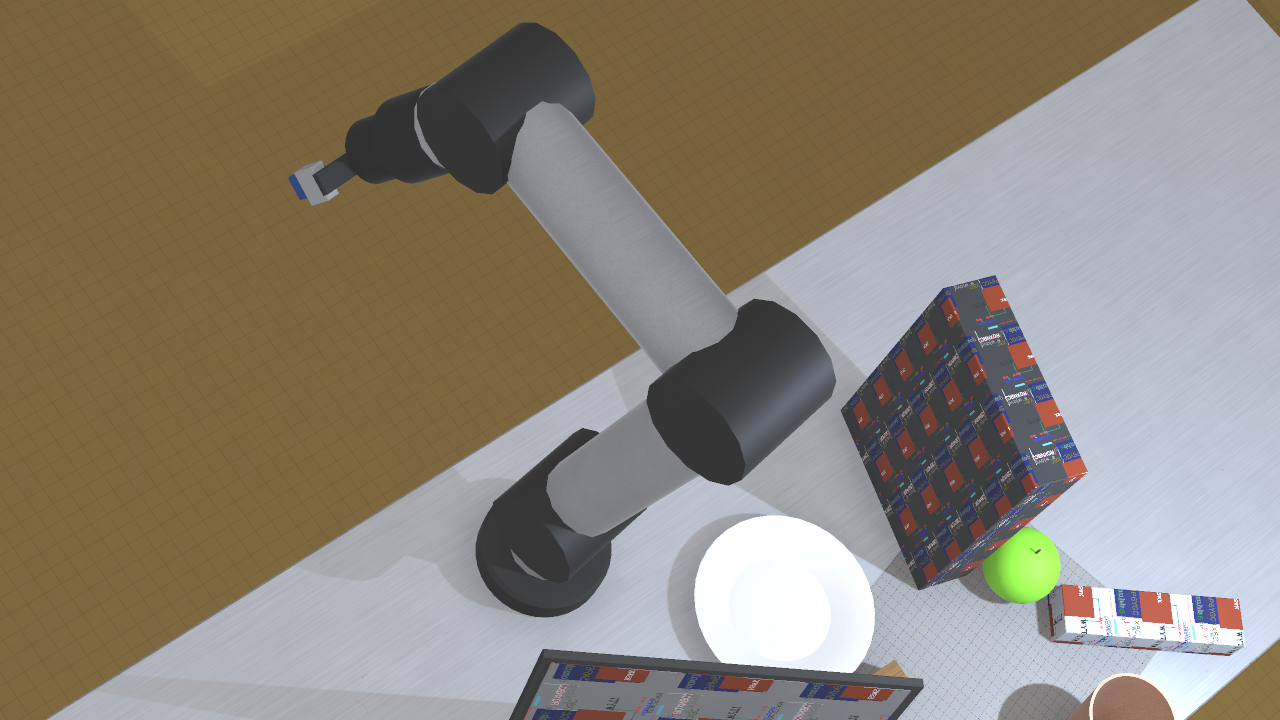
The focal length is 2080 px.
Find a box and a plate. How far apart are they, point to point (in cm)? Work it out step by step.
Box: pixel (961, 434), depth ≈ 194.4 cm
Plate: pixel (784, 597), depth ≈ 204.9 cm
Gap across the image ≈ 22.8 cm
Depth gap = 204.9 - 194.4 = 10.5 cm
Straight-line distance = √(gap across the image² + depth gap²) = √(22.8² + 10.5²) = 25.1 cm
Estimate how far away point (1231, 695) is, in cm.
295.6
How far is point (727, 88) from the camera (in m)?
3.181
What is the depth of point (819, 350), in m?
1.541
